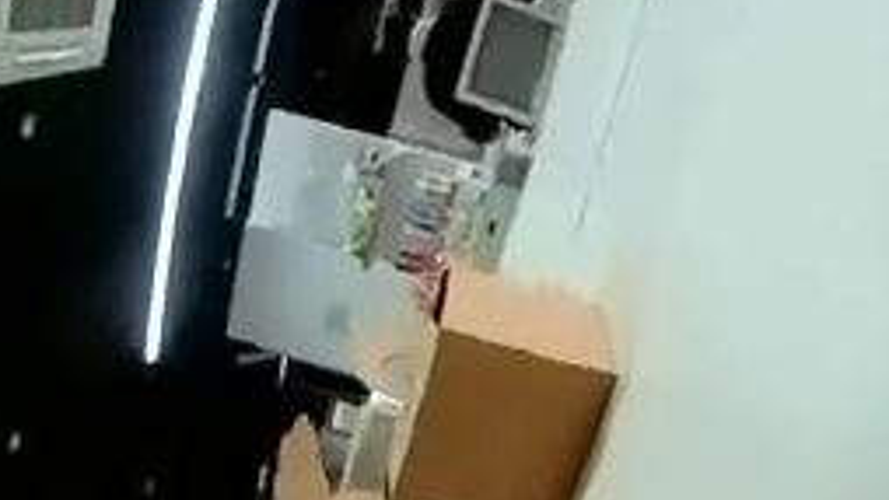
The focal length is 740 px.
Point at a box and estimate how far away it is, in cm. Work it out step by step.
Location: (516, 379)
Endpoints: (416, 377), (596, 435)
Span in the image = sqrt((596 - 416)**2 + (435 - 377)**2) = 189 px
Actual span ~ 8.4 cm
Distance = focal length * actual span / span in the image = 740 * 8.4 / 189 = 32.9 cm
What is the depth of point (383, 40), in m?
6.277
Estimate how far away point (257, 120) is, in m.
5.162
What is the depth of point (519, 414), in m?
0.311
